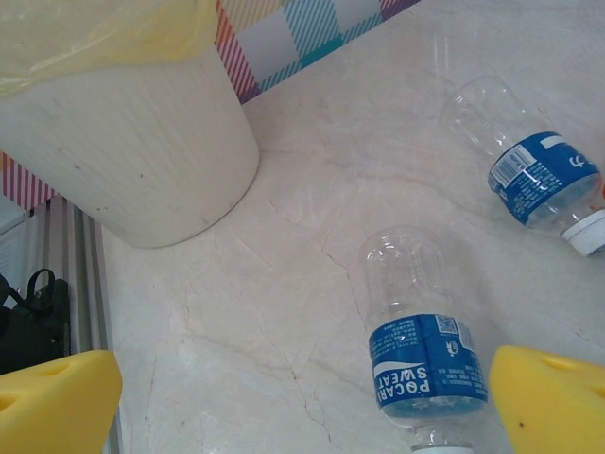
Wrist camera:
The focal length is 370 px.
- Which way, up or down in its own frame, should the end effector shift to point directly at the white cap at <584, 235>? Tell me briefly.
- It's down in the gripper's frame.
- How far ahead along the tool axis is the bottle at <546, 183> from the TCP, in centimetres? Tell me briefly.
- 17.9cm more.
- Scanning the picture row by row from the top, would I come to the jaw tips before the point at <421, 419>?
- Yes.
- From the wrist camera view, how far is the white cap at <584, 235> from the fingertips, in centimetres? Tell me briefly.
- It's 25.8cm.
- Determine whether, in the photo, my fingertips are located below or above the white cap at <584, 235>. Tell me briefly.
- The fingertips appear below the white cap at <584, 235> in the photo.
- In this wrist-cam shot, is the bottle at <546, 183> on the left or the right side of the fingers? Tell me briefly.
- Pretty sure it's right.
